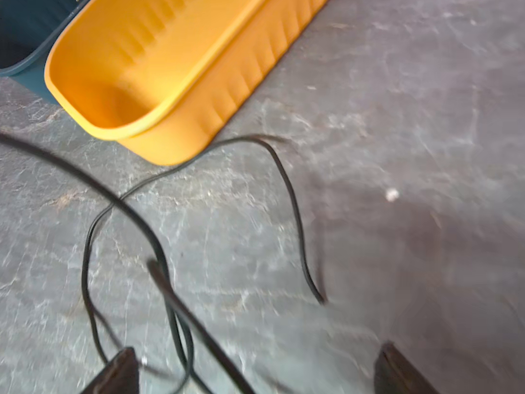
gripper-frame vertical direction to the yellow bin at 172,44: up
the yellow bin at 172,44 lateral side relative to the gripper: left
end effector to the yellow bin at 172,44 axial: 28.6 cm
